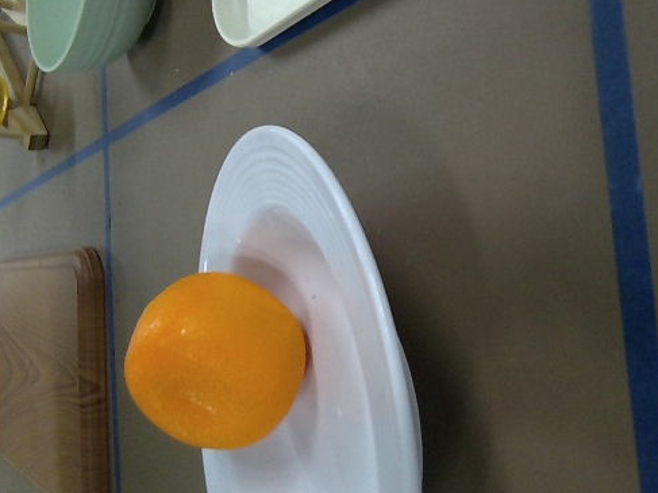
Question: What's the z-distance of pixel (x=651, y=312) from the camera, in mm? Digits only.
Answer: 173

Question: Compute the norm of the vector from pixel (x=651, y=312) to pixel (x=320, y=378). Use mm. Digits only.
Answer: 125

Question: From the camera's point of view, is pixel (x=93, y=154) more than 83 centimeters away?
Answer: No

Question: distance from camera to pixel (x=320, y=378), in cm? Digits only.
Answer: 24.8

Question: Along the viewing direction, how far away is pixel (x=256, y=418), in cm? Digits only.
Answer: 24.9

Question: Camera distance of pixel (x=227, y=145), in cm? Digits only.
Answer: 34.8

